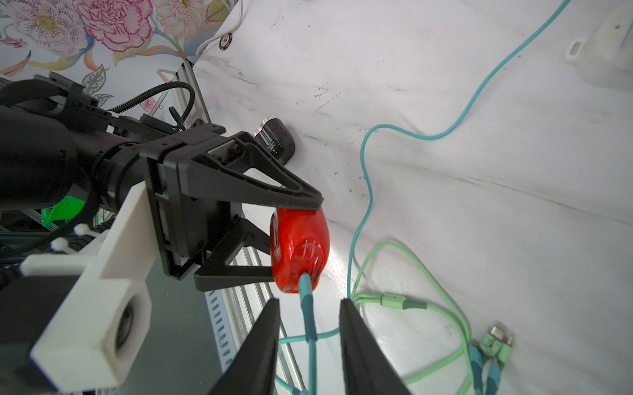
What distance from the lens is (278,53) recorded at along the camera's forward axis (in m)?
0.392

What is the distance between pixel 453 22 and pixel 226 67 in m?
0.412

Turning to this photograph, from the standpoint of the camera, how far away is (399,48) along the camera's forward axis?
10.79 inches

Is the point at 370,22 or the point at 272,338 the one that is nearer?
the point at 272,338

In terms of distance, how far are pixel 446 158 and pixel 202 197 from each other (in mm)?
228

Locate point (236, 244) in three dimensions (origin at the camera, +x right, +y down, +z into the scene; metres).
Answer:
(-0.060, 0.043, 0.184)

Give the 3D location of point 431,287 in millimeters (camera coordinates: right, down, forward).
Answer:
(119, 89, 215)

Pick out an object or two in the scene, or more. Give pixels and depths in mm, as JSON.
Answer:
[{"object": "black cap", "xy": [277, 140], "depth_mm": 315}, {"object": "teal plug", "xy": [305, 294], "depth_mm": 120}]

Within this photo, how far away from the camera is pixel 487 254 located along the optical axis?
0.197 m

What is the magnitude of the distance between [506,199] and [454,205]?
39 millimetres

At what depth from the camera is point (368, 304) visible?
0.243 m

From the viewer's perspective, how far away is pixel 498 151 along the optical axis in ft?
0.674

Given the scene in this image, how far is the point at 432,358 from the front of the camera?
205 millimetres

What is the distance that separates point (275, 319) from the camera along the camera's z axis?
0.084 metres

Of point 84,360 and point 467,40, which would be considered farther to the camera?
point 467,40

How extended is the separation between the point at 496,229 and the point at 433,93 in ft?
0.472

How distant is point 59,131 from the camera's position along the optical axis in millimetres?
141

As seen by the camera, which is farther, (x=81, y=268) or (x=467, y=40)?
(x=467, y=40)
